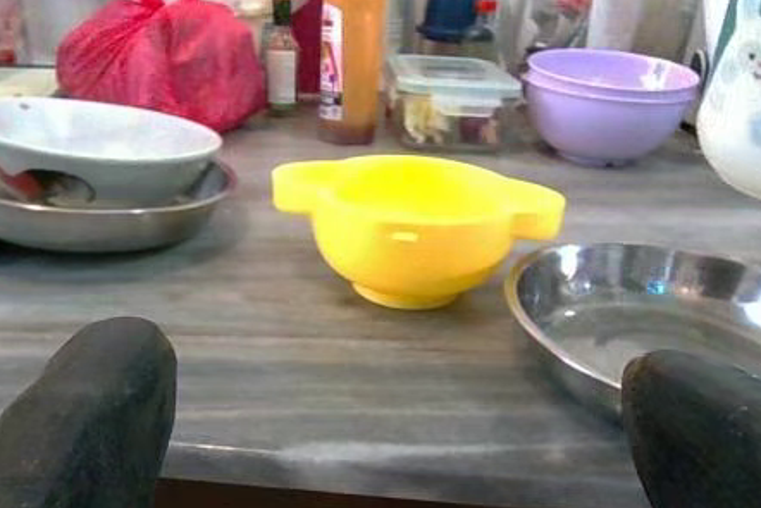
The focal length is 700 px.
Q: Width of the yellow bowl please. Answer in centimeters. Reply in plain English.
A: 12.2 cm or so.
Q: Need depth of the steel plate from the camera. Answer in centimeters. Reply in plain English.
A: Maybe 34.7 cm.
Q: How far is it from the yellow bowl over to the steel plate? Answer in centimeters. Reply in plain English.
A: That's roughly 15.9 cm.
